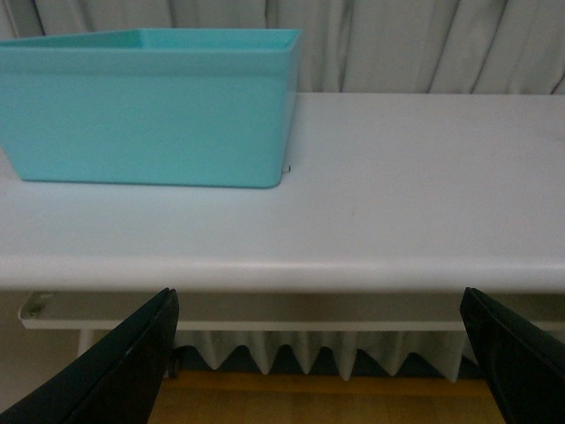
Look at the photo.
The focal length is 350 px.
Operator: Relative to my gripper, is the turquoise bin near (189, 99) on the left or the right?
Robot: left
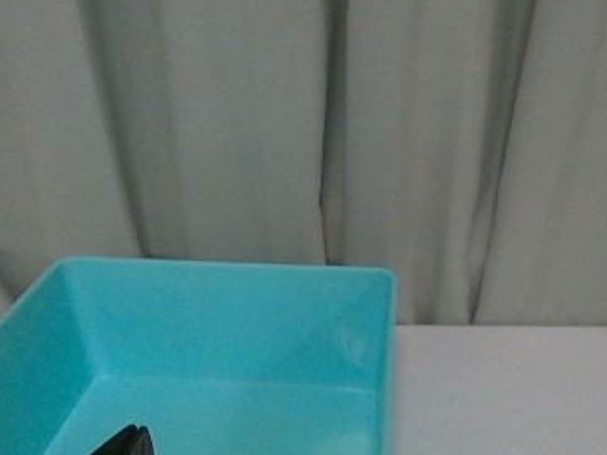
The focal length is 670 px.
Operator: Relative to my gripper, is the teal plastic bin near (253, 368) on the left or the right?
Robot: left
